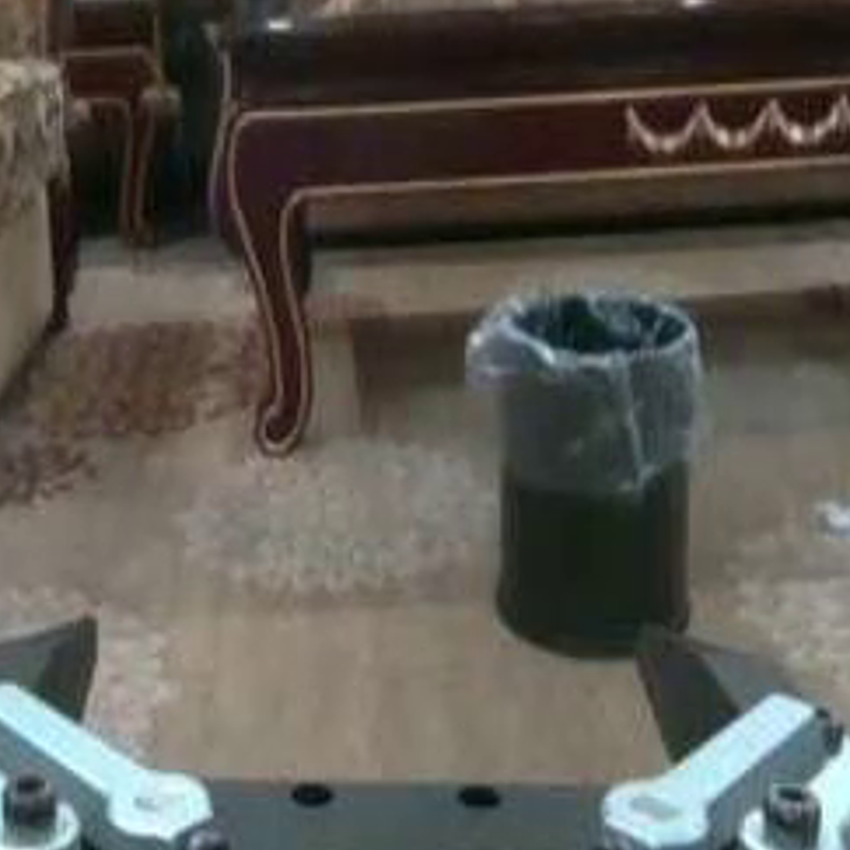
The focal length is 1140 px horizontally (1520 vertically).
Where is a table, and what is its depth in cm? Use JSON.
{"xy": [753, 92], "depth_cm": 169.3}
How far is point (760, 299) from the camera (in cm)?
231.9
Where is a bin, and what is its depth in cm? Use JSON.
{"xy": [592, 466], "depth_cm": 118.4}
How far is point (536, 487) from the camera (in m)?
1.231
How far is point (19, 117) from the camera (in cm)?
183.2
